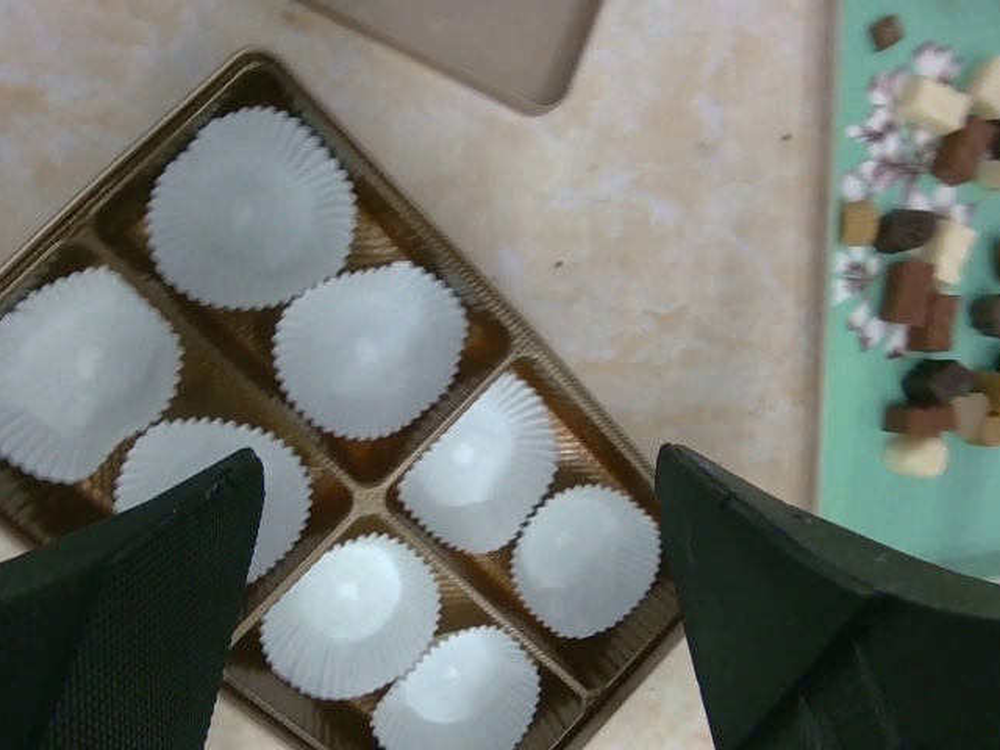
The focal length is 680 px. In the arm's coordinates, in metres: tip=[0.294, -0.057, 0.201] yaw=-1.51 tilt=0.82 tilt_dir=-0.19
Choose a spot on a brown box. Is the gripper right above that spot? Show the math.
Brown box: pixel (366, 472)
Where the gripper would land: (369, 389)
Offset right in the image ≈ -0.003 m
Offset up in the image ≈ -0.036 m
Image right, in the arm's axes = (cos(yaw), sin(yaw)) = (cos(-1.51), sin(-1.51)) = (0.061, -0.998)
Image up, in the arm's axes = (-sin(yaw), cos(yaw)) = (0.998, 0.061)
Move = offset right × image right + offset up × image up = -0.003 × (0.061, -0.998) + (-0.036) × (0.998, 0.061) = (-0.036, 0.001) m
Goal = tip + move = (0.294, -0.057) + (-0.036, 0.001) = (0.258, -0.056) m
Length of the move = √((-0.036)² + 0.001²) = 0.036 m
Lined up (within 0.02 m)? 0.036 ≥ 0.02, so no
